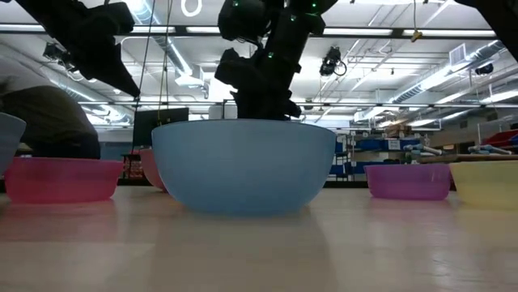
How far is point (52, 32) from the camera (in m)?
0.38
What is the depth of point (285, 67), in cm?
37.8
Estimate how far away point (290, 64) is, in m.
0.38
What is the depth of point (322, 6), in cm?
41.1
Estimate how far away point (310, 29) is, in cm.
39.5
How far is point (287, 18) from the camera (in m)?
0.38
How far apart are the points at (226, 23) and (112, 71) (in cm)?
19.0
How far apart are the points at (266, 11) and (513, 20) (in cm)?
34.8
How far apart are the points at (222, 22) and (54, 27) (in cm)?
23.4
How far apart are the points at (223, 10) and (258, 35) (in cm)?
6.1
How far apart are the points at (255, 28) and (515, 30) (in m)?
0.37
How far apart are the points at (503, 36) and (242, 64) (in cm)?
39.7
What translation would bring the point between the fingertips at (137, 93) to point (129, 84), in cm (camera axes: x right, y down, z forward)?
-0.5, -1.1, -1.8
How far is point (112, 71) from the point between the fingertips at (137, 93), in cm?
5.0
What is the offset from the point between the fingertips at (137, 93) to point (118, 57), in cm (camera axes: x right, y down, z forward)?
-1.3, -4.7, -3.8
